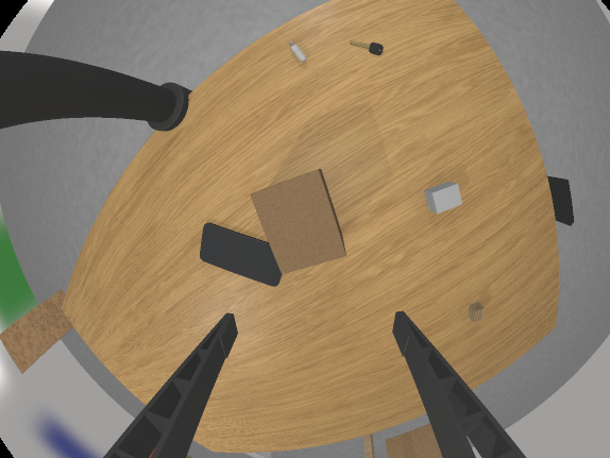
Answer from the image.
Operator: From the camera, how far is the key at (371,47)?
[A] 28cm [B] 47cm
Robot: A
Operator: Estimate the camera's range to the phone at (239,254).
[A] 38cm [B] 19cm [C] 55cm [D] 27cm
Robot: A
Operator: Depth to the block at (443,197), please.
[A] 46cm [B] 20cm [C] 13cm [D] 30cm
Robot: D
Operator: Would you say the box at (300,222) lies more than 10cm from where the camera is?
[A] No [B] Yes
Robot: B
Operator: Let me know the depth of the spot at pixel (501,197).
[A] 32cm [B] 19cm
Robot: A
